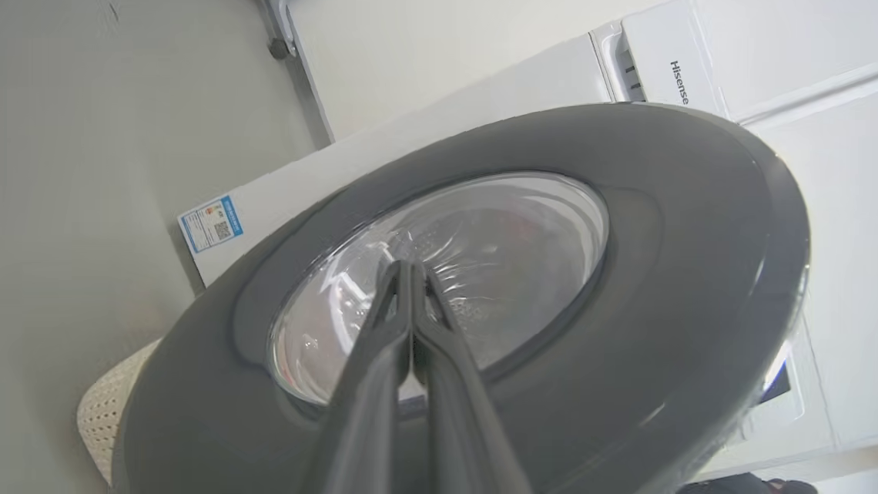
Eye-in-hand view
- Measure the width of the blue label from the image. [cm]
- 6.5 cm
